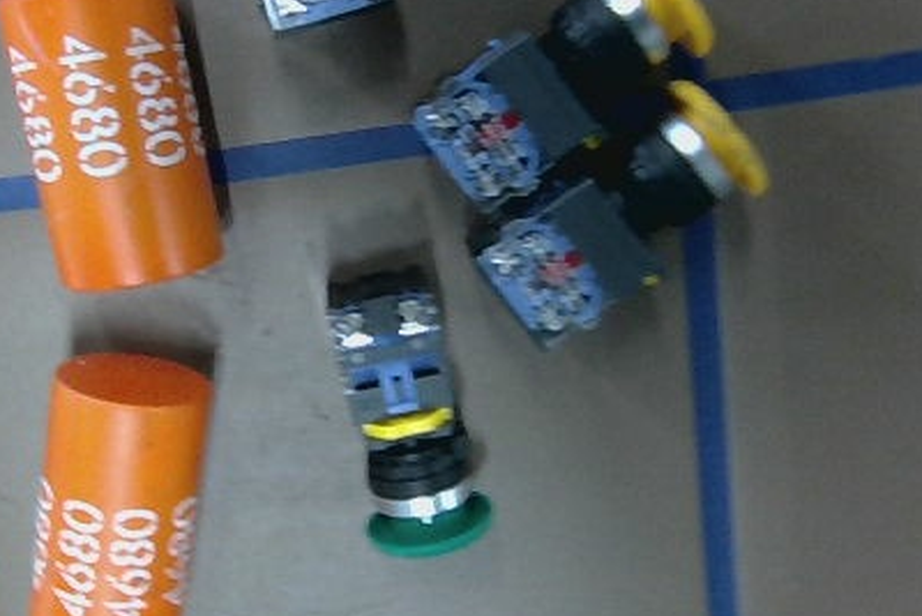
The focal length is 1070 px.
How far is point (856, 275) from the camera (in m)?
0.32
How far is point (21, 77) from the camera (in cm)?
26.8
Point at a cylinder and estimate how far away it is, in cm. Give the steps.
Location: (93, 42)
Endpoints: (27, 144), (196, 107)
Span in pixels = √((196 − 27)² + (144 − 107)²) = 173 px
Actual span ≈ 4.4 cm
Depth = focal length × actual span / span in pixels = 1070 × 4.4 / 173 = 27.2 cm
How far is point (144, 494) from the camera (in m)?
0.29
